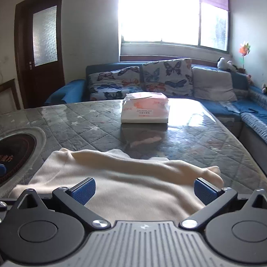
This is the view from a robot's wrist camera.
depth of pixel (152, 23)
Roughly is fine.
=> 216 cm
Estimate depth: pixel (192, 143). Roughly is fine.
=> 30 cm
What's the range from the camera to pixel (118, 104)? Roughly is fine.
=> 52 cm
Depth check: which is nearer the camera, pixel (110, 21) or pixel (228, 122)?
=> Pixel (228, 122)
Estimate the camera's range to pixel (118, 138). Roughly is fine.
=> 33 cm
Say the depth of pixel (217, 137). Roughly is fine.
=> 32 cm
How far do you reckon pixel (118, 104) is from pixel (110, 21)? Roughly is fine.
=> 174 cm
